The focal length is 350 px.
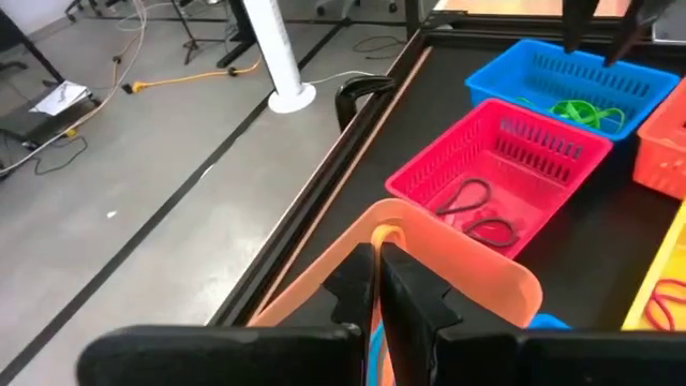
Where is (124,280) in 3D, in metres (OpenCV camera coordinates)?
(-0.901, 0.341, 1.401)

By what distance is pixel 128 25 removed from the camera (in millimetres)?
3427

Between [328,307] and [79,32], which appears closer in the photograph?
[328,307]

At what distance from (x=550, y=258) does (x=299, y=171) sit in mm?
1406

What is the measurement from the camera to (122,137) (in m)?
2.102

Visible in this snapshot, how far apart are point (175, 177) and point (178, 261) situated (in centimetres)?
53.8

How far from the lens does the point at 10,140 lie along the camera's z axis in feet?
7.514

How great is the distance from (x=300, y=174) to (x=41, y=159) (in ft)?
5.750

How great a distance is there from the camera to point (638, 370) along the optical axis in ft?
0.117

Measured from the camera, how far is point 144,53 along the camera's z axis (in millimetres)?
2894

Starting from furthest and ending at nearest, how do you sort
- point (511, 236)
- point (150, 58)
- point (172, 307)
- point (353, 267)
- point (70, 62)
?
1. point (70, 62)
2. point (150, 58)
3. point (172, 307)
4. point (511, 236)
5. point (353, 267)

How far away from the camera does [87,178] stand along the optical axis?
74.79 inches

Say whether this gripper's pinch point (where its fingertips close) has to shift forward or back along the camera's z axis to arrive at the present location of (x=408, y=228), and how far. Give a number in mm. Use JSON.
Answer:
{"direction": "forward", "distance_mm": 162}

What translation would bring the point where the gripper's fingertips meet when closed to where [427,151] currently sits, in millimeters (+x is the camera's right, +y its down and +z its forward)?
(61, -59, 197)

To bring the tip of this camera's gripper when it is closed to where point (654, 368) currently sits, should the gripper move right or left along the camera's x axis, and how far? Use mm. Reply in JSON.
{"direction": "right", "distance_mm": 22}

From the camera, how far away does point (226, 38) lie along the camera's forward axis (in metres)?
2.752

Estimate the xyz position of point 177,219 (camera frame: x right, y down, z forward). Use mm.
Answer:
(-766, 102, 1569)

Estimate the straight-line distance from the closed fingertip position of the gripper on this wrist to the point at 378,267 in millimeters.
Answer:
15

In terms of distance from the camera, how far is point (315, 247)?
334 millimetres

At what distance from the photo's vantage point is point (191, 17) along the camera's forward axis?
3.237 meters

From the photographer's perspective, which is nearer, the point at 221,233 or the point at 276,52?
the point at 221,233

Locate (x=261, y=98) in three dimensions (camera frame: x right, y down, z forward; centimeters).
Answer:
(-51.9, -60.0, 211.0)

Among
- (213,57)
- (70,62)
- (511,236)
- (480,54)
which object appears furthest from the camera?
(70,62)

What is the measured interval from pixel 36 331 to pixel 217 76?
1.749m

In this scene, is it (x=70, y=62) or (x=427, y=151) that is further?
(x=70, y=62)

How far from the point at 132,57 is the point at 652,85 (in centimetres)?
344.9

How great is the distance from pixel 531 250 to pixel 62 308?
1.723 m
